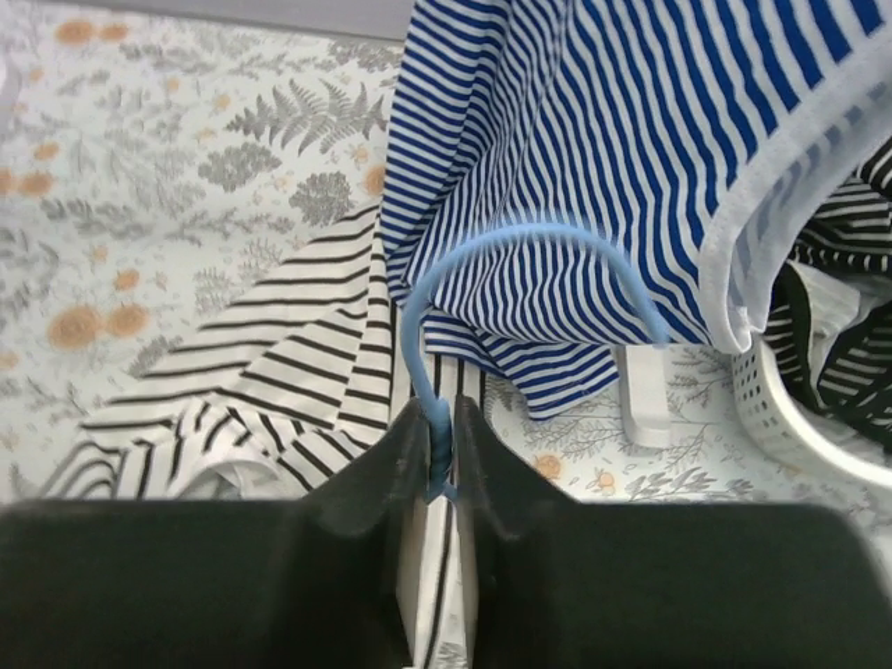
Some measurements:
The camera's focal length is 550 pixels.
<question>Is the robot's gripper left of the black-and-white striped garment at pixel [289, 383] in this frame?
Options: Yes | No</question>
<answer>No</answer>
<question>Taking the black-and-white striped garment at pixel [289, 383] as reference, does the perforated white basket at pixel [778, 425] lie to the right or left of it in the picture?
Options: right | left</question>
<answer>right</answer>
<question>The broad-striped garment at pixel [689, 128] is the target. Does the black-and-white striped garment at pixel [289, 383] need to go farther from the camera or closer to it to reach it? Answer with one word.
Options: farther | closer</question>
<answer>closer</answer>
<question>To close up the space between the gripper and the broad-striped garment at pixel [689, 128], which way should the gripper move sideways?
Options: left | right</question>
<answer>right</answer>
